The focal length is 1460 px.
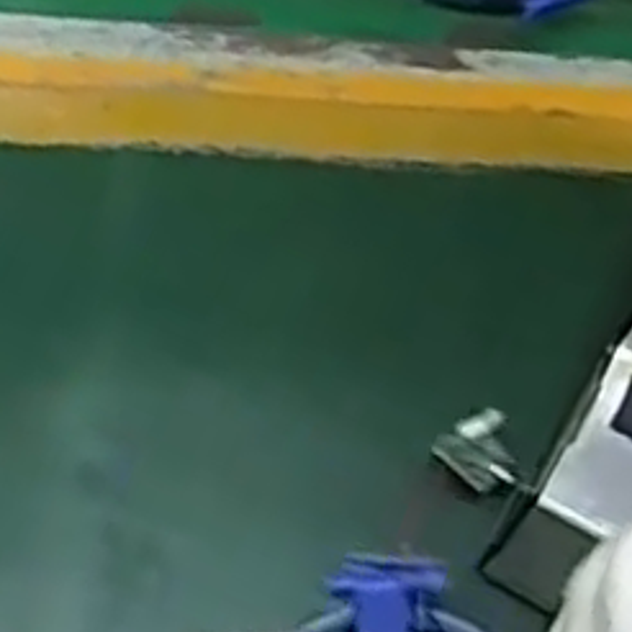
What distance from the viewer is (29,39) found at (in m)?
0.54

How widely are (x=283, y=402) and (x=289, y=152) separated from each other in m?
0.09

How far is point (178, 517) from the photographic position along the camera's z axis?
466 mm

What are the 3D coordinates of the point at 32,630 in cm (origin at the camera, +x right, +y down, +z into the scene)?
(-8.7, 9.7, 44.5)

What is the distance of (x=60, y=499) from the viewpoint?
1.529 ft

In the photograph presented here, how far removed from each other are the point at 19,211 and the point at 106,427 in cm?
8.7

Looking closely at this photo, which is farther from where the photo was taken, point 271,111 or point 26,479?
point 271,111

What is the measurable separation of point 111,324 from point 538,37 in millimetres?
206

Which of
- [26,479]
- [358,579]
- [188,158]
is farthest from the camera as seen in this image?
[188,158]

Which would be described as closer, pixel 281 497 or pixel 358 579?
pixel 358 579

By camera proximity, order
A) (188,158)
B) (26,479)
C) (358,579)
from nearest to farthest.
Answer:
(358,579)
(26,479)
(188,158)

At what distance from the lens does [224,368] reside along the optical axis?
1.605ft

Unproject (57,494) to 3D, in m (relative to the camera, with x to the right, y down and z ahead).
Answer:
(-0.083, 0.058, 0.467)

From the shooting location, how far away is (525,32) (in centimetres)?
57.4

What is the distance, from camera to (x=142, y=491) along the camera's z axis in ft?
1.54

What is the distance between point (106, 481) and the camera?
0.47 meters

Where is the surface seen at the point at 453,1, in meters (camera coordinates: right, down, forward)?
(0.052, -0.121, 0.564)

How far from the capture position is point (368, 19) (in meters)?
0.59

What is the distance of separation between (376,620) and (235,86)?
0.694 ft

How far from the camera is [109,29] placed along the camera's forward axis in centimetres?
54.7

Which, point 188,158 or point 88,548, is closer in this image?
point 88,548

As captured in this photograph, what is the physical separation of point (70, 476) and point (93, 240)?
0.283 ft

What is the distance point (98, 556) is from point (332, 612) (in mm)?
83
